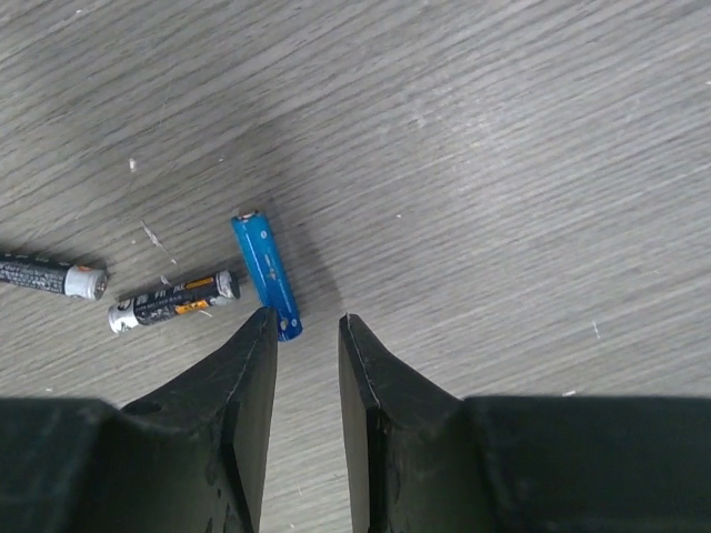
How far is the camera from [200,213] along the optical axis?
5.72 inches

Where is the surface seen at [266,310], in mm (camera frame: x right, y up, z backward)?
(-27, -13, -141)

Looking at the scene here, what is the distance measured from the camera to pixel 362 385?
87 mm

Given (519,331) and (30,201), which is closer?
(30,201)

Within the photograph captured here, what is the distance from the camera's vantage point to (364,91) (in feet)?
0.445

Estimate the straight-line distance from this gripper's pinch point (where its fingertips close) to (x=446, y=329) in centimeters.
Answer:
5.0

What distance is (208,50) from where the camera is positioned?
0.128 metres

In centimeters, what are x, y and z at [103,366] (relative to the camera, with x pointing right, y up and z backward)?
(-9.0, -3.6, -16.3)

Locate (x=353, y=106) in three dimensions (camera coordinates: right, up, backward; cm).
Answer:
(-0.1, 4.6, -13.7)

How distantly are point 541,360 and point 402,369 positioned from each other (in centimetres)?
9.8

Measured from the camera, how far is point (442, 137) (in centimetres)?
14.2

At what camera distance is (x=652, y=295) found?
16.9 centimetres

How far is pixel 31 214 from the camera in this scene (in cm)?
14.1

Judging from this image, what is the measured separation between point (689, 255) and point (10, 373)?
236mm

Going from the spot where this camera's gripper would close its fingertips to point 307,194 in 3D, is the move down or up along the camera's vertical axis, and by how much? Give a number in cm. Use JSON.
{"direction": "up", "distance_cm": 3.9}

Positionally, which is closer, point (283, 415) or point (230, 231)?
point (230, 231)

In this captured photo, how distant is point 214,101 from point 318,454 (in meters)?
0.133

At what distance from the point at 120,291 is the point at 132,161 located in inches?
1.73

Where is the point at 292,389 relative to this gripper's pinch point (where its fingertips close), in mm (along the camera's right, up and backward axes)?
(-7, -27, -24)

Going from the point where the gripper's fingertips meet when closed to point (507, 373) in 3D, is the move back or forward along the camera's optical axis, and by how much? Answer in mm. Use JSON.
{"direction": "forward", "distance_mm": 28}

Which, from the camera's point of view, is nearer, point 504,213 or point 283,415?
point 504,213

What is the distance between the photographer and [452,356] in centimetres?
17.2

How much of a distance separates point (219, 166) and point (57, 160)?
0.159ft

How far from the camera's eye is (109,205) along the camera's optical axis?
142 mm
